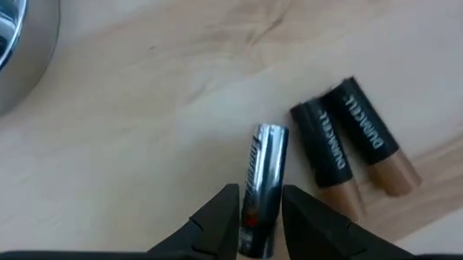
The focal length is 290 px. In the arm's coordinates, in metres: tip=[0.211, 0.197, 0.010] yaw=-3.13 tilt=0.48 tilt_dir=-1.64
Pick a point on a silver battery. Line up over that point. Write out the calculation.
Silver battery: at (264, 187)
Spot straight below the gripper: (261, 200)
Offset right in the image ≈ 0.000 m
Offset up in the image ≈ 0.005 m
Image right, in the arm's axes = (cos(yaw), sin(yaw)) = (cos(-3.13), sin(-3.13)) = (-1.000, -0.012)
Image up, in the arm's axes = (-sin(yaw), cos(yaw)) = (0.012, -1.000)
Move = offset right × image right + offset up × image up = 0.000 × (-1.000, -0.012) + 0.005 × (0.012, -1.000) = (0.000, -0.005) m
Goal = tip + move = (0.211, 0.197) + (0.000, -0.005) = (0.211, 0.192) m
Length of the move = √(0.000² + (-0.005)²) = 0.005 m
Lined up before the move (within 0.02 m)? 0.005 < 0.02, so yes
